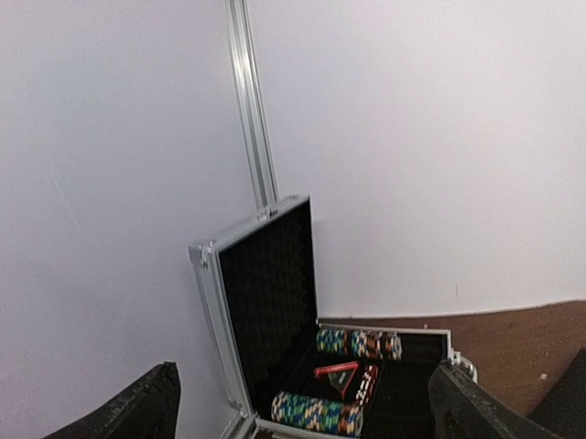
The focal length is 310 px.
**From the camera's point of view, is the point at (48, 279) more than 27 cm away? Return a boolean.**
False

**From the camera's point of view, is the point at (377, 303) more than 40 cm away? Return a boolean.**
True

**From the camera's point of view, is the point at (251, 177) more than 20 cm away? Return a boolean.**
True

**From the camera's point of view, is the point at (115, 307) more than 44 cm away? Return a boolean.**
False

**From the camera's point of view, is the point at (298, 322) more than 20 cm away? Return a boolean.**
True

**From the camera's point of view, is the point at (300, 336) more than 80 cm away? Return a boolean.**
False

